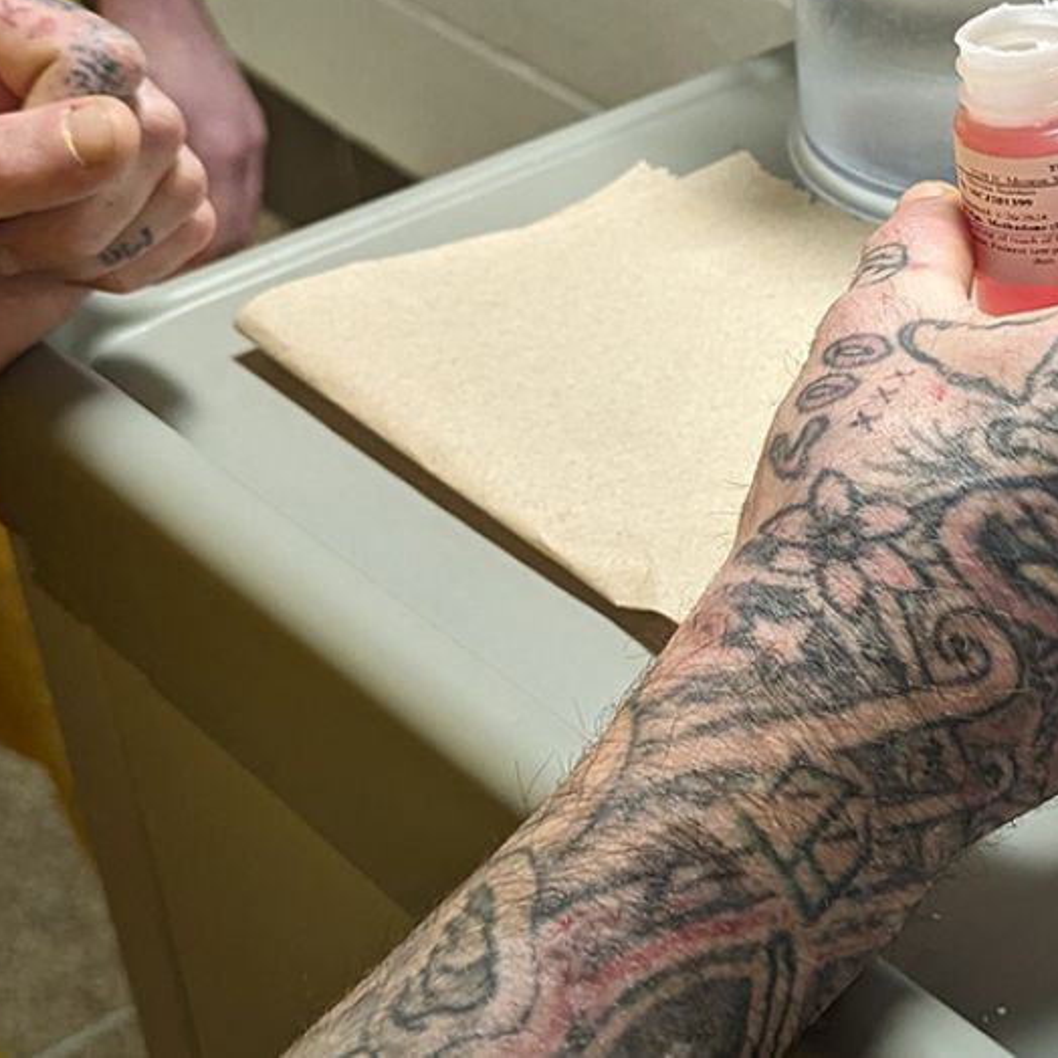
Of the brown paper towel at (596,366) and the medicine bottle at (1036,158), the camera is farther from the brown paper towel.
